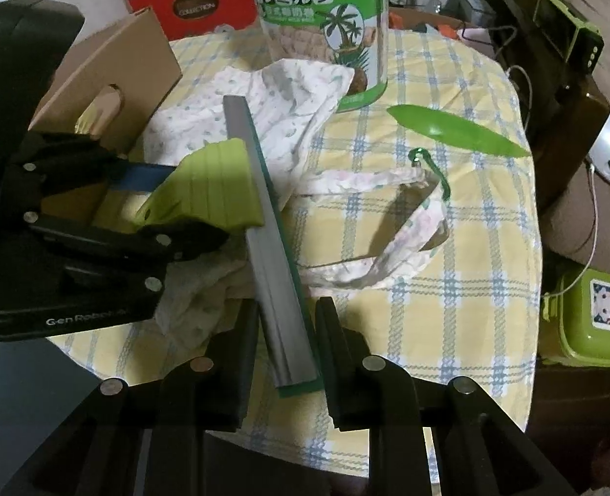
The spot at (x=279, y=230) and the yellow checked tablecloth near (x=465, y=297) sit about eleven centimetres from each other.
The spot at (x=327, y=269) and the spot at (x=187, y=326) sit about eight centimetres from each other.
The spot at (x=520, y=156) and the spot at (x=431, y=266) sit about twelve centimetres from each other.
The spot at (x=422, y=41) and the spot at (x=240, y=320) sit about thirty-two centimetres from each other.
By my estimate, the yellow checked tablecloth near (x=465, y=297) is fifteen centimetres from the camera.
The spot at (x=431, y=266) is at a depth of sixteen centimetres.
Measured from the camera, the spot at (x=327, y=269) is sixteen centimetres away.
